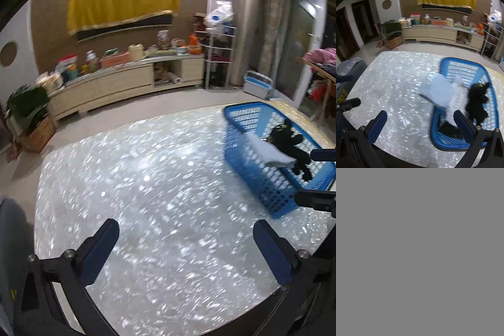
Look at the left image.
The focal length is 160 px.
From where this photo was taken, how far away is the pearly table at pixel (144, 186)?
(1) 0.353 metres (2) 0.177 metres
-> (1) 0.353 metres
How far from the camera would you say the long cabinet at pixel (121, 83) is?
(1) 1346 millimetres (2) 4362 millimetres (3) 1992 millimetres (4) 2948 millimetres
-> (1) 1346 millimetres
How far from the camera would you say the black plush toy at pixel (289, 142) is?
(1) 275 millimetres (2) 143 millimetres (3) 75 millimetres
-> (1) 275 millimetres
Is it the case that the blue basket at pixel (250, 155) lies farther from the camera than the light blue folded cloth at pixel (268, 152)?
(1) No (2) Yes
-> (2) Yes
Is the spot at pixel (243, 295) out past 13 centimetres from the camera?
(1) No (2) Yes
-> (2) Yes
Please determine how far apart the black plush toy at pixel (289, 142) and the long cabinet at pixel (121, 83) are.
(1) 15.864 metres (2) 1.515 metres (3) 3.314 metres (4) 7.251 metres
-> (2) 1.515 metres
